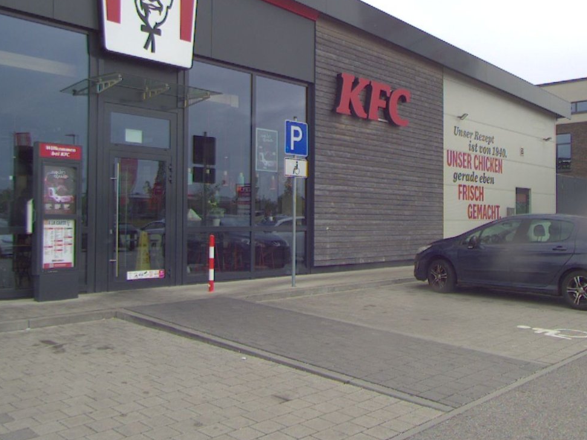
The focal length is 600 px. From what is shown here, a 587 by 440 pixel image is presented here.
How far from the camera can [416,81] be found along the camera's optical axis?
16322 millimetres

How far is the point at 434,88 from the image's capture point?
16801 mm

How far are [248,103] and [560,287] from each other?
6689 millimetres

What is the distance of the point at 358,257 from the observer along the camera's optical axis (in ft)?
48.0

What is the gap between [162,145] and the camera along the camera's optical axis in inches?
418

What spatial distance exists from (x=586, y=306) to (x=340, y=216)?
6098mm

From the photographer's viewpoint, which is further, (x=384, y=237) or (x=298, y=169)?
(x=384, y=237)

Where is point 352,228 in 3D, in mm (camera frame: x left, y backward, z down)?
(-1404, -14232, 184)

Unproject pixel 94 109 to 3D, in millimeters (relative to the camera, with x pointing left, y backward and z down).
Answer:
(3233, -9714, -1736)

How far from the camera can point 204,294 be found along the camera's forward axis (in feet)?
30.1

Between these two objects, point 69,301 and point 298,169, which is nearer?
point 69,301

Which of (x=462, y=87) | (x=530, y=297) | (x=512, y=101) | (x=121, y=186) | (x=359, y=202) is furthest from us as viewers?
(x=121, y=186)

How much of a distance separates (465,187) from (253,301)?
11.7 metres

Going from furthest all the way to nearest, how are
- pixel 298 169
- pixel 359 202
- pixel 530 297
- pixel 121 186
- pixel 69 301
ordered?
pixel 121 186, pixel 359 202, pixel 298 169, pixel 530 297, pixel 69 301

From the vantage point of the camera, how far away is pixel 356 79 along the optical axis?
14.0m

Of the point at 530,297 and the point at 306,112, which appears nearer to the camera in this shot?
the point at 530,297

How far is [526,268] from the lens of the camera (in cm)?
996

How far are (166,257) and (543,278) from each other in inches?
257

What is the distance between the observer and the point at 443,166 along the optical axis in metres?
17.4

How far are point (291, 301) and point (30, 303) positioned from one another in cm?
386

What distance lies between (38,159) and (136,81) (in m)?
2.34

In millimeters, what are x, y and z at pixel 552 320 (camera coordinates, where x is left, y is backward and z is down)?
(-3498, -7958, 1300)

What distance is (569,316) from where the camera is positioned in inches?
322
